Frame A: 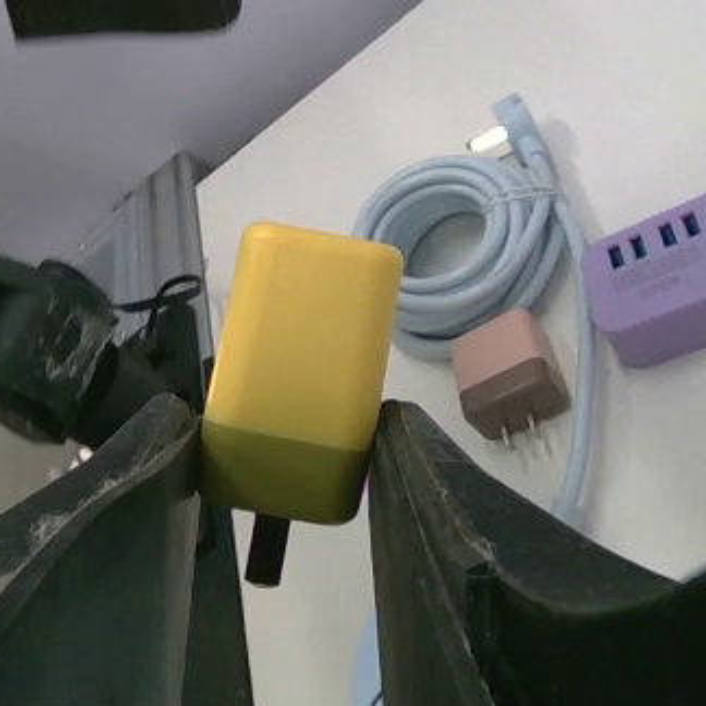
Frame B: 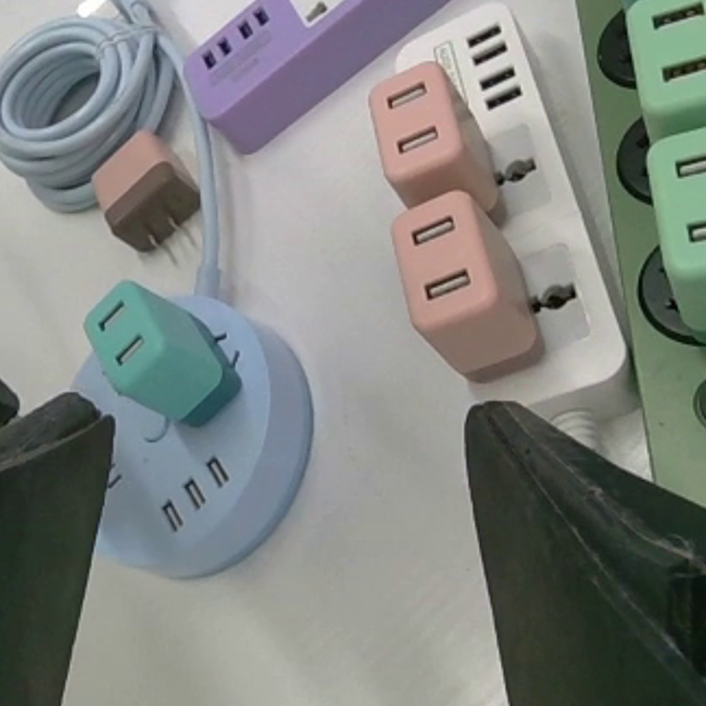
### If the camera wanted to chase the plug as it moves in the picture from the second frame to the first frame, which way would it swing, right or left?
right

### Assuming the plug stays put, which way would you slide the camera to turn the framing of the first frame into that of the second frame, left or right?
right

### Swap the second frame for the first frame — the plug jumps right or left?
right

